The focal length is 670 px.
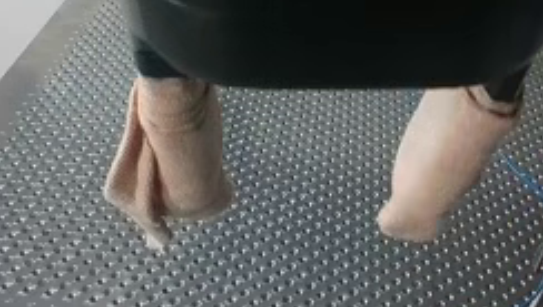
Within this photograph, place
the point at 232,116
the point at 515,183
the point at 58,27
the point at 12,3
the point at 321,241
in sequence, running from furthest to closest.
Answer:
the point at 12,3 → the point at 58,27 → the point at 232,116 → the point at 515,183 → the point at 321,241

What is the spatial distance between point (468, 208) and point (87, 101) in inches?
18.35

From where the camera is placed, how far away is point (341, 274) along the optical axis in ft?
2.118

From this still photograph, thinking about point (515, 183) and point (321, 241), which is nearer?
point (321, 241)

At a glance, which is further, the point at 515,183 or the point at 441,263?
the point at 515,183

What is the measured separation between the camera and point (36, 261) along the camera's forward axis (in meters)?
0.630

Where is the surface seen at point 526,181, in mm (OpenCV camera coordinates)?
(291, 32, 773)

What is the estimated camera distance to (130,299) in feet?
1.979

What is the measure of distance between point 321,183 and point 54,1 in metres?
1.186

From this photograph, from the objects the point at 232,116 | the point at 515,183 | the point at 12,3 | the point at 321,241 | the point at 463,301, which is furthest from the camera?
the point at 12,3

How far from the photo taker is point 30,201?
690mm

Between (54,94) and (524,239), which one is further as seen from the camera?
(54,94)

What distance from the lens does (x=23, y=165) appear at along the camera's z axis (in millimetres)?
732

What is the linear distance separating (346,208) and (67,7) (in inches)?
21.84

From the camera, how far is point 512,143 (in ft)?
2.734

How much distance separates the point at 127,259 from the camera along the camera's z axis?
64.0 cm

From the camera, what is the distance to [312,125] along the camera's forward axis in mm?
830

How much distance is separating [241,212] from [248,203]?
0.050ft

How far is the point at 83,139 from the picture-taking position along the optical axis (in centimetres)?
77.4

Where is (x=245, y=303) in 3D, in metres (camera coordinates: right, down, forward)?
(-0.023, 0.136, 0.610)

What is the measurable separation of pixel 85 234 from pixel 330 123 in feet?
1.082

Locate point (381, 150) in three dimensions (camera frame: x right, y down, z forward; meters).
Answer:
(0.131, -0.004, 0.803)

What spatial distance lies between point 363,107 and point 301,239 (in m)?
0.258
